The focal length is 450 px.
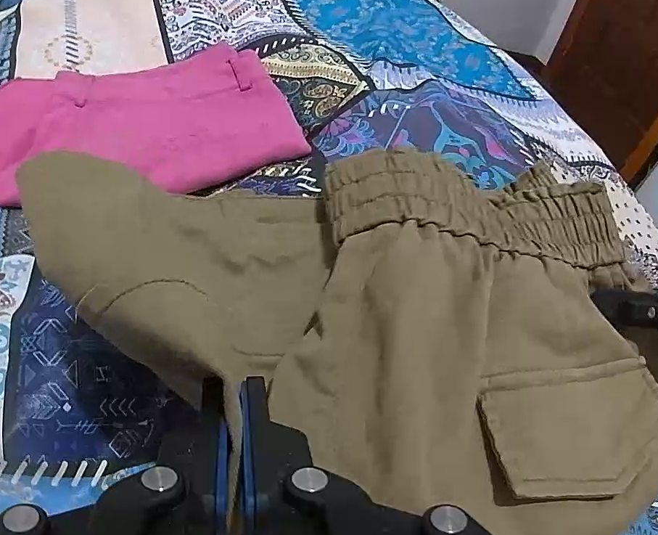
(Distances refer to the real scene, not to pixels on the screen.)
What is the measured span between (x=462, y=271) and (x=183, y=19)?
0.429m

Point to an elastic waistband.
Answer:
(471, 210)

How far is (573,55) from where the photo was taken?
6.247ft

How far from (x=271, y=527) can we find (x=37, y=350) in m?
0.184

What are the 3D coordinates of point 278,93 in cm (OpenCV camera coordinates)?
(-4.0, -15.4, 37.3)

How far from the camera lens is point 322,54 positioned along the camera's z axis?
40.1 cm

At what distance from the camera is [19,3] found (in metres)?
0.383

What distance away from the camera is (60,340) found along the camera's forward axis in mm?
196

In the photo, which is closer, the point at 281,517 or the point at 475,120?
the point at 281,517

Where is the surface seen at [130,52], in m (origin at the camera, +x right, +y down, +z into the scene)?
(-0.200, -0.234, 0.402)

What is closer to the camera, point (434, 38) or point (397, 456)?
point (397, 456)

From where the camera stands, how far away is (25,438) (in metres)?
0.162

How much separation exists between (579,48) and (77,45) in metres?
2.362

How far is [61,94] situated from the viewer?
331 mm

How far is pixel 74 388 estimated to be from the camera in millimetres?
186

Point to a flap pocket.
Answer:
(572,428)

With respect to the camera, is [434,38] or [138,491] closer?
[138,491]

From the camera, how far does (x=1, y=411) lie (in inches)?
6.40

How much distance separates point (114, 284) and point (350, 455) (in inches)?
3.76
